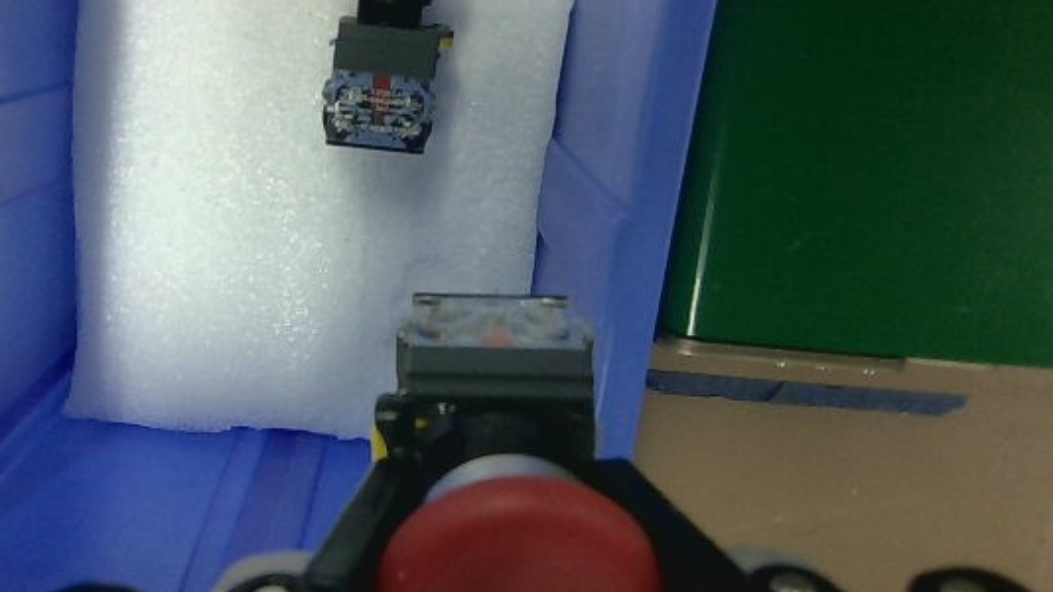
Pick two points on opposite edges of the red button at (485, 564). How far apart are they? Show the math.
Real size ≈ 3.6 cm
Opposite edges: (381, 564), (655, 564)
Size in pixels = 655 − 381 = 274 px
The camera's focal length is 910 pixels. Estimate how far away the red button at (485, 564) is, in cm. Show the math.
Distance = focal length × real size ÷ size in pixels = 910 × 3.6 ÷ 274 = 12.0 cm
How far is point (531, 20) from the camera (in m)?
0.316
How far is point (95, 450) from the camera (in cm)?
32.5
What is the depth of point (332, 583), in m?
0.114
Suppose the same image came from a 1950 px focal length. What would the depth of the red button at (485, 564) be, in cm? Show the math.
Distance = focal length × real size ÷ size in pixels = 1950 × 3.6 ÷ 274 = 25.6 cm
